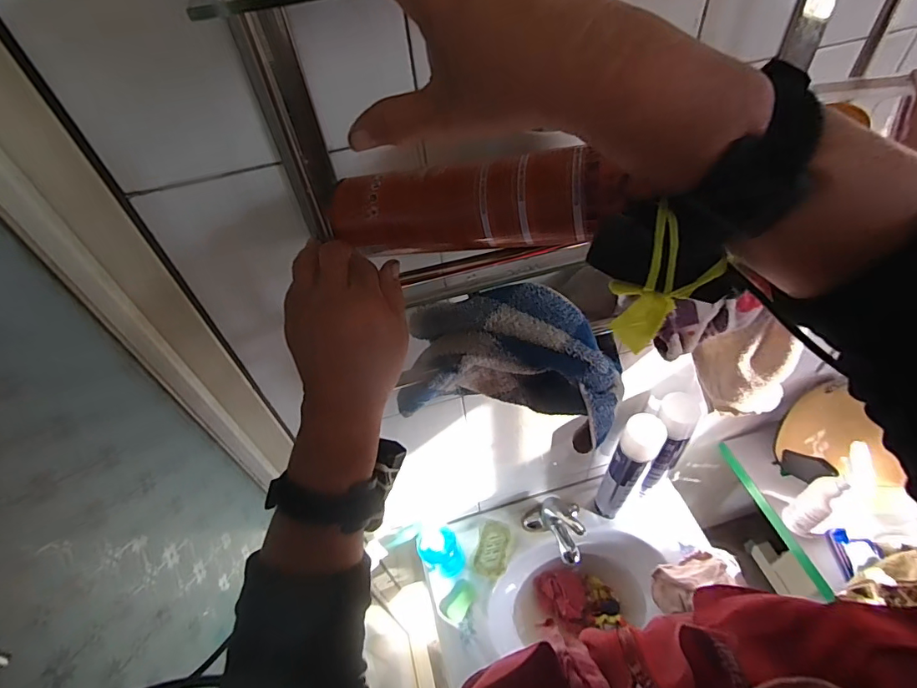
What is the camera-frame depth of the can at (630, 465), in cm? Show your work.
Edge pixels: (655, 415), (601, 516)
True size parallel to the image plane ~ 21.1 cm
Apparent size = sqrt((655 - 601)**2 + (516 - 415)**2) = 115 px
Focal length ~ 470 px
Depth = focal length * true size / apparent size = 470 * 21.1 / 115 = 86.2 cm
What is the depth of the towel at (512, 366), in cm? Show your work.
Edge pixels: (399, 383), (623, 385)
True size parallel to the image plane ~ 23.0 cm
Apparent size = sqrt((623 - 399)**2 + (385 - 383)**2) = 224 px
Depth = focal length * true size / apparent size = 470 * 23.0 / 224 = 48.3 cm
